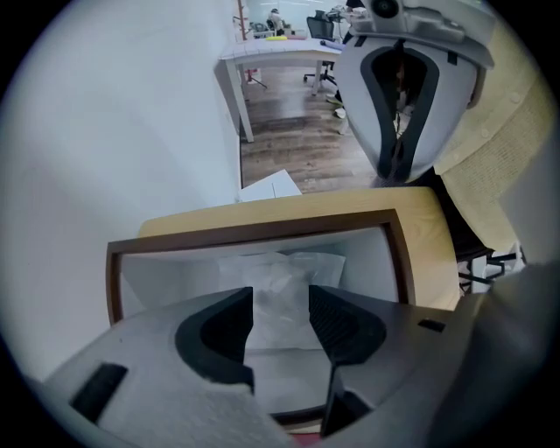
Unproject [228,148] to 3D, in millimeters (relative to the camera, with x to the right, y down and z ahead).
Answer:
(-302, -448, 700)

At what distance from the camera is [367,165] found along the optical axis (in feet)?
3.033

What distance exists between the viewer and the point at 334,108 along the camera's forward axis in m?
1.145

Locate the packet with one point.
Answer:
(282,278)

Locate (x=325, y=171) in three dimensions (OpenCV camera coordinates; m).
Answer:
(0.335, -0.385, 0.907)

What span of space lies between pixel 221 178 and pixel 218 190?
0.281 ft

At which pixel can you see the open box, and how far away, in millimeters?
[262,230], 65 millimeters

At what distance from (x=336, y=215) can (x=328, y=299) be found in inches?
1.90

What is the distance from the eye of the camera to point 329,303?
0.064 m

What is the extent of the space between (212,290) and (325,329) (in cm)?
10.8

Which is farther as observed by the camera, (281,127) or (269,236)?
(281,127)

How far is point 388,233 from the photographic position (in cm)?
6.7

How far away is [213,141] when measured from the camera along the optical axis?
48.1 cm

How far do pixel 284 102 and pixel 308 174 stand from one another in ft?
3.347

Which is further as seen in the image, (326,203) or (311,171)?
(311,171)

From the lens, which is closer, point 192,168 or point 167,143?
point 167,143

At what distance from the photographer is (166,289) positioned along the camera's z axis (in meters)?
0.096

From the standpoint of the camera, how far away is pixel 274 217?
62 mm

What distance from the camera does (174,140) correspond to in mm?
244
